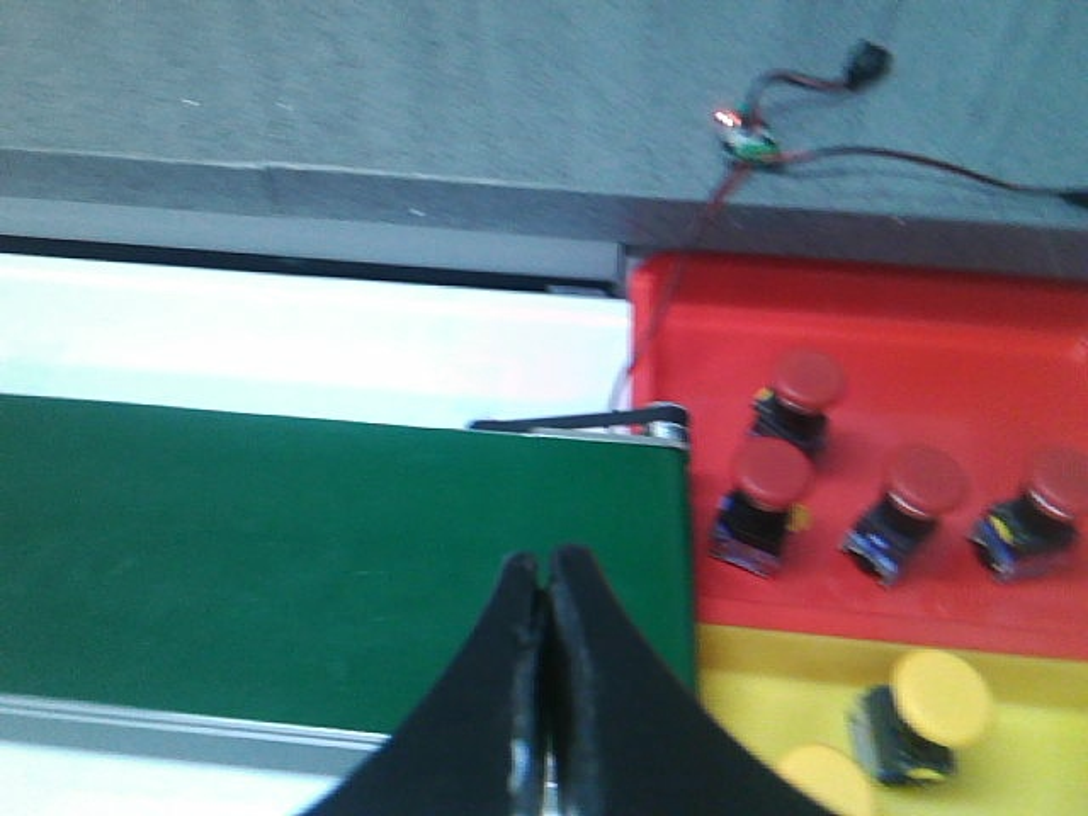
Question: width of the red button at 772,471 less than 0.8 inches?
A) No B) Yes
Answer: A)

Question: So in this shot, is the red tray at 964,364 right or left of the red button at 772,471?
A) right B) left
Answer: A)

Question: Keeping the red button at 772,471 where it is, which way must the yellow button at 942,697 be moved to reach it, right or left?
A) right B) left
Answer: B)

